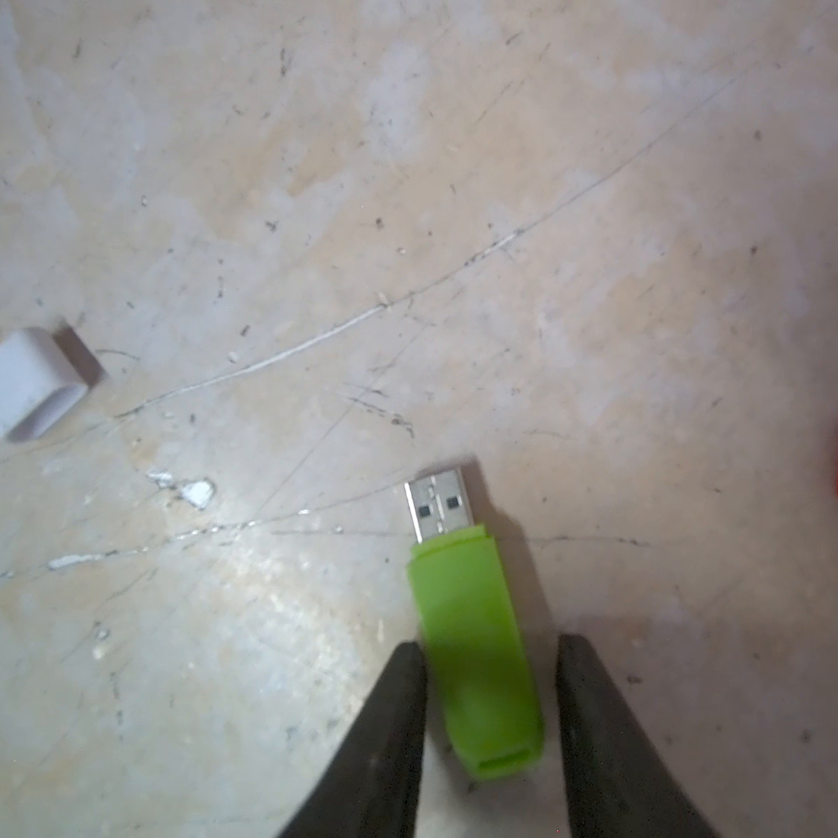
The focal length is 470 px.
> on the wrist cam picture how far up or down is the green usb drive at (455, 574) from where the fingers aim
0.8 in up
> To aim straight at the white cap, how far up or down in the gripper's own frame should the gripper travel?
1.9 in up
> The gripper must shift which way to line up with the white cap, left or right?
Left
